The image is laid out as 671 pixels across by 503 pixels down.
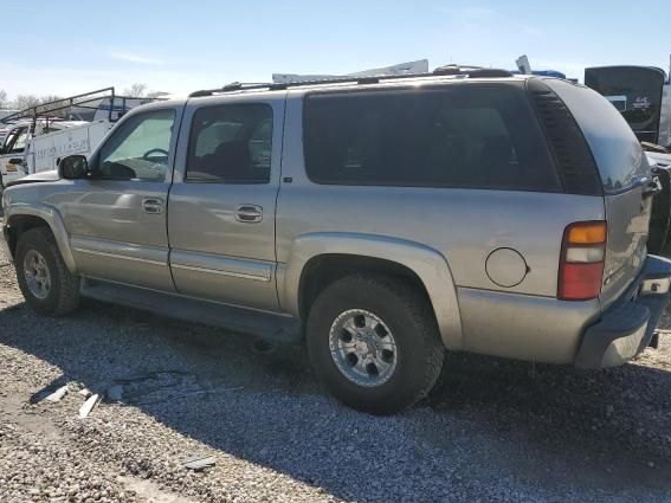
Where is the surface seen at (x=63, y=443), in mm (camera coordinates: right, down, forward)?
(-1478, 1041, 3361)

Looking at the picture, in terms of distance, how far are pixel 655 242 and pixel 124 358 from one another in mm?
5604

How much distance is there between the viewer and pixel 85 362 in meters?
4.49

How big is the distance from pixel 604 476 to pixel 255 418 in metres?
1.88

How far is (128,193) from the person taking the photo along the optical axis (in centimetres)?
459

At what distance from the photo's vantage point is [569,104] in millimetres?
3153

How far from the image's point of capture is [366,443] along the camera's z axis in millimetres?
3360

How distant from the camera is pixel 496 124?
3181 mm

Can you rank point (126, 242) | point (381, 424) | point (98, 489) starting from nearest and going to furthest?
point (98, 489), point (381, 424), point (126, 242)

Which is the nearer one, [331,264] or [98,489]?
[98,489]

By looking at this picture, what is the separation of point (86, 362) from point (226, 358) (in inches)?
39.5

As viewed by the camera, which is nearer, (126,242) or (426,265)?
(426,265)

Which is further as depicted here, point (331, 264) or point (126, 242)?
point (126, 242)

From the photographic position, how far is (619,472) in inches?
123

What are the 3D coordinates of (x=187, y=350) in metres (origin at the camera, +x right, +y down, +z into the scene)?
(-1.13, 0.76, 4.74)

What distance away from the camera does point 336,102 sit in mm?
3715

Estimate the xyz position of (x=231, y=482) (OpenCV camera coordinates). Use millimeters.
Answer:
(-503, 1113, 3005)

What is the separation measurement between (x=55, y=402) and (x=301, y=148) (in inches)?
86.5

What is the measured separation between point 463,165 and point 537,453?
1549mm

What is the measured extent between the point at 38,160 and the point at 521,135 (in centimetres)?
1105

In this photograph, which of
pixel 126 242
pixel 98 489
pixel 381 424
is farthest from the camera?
pixel 126 242

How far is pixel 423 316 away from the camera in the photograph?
3416 millimetres

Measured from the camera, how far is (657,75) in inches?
608
